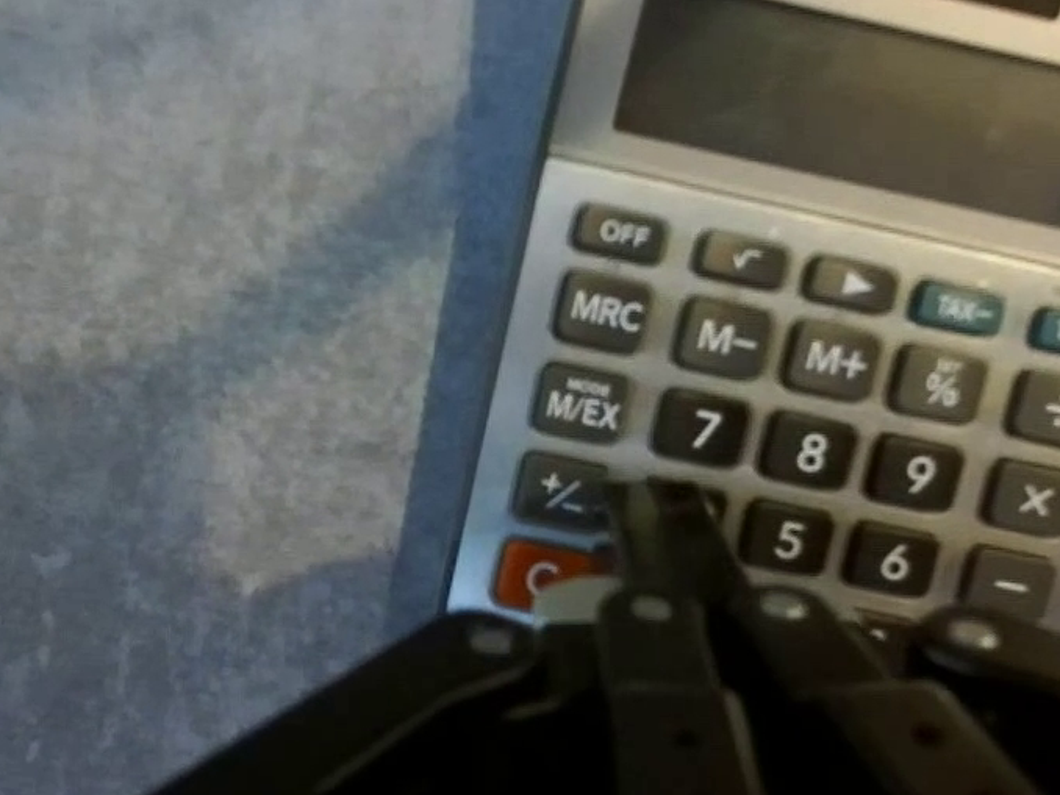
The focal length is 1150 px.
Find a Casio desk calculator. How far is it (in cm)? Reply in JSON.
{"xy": [916, 66], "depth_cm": 17.0}
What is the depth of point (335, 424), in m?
0.19
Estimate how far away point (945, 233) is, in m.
0.18
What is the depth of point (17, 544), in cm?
19.0
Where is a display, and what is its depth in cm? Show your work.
Location: (771, 81)
Edges: (882, 188), (918, 34)
Span in pixels = √((918 - 882)² + (188 - 34)²) = 158 px
Real span ≈ 2.2 cm
Distance from the camera = focal length × real span / span in pixels = 1150 × 2.2 / 158 = 16.0 cm
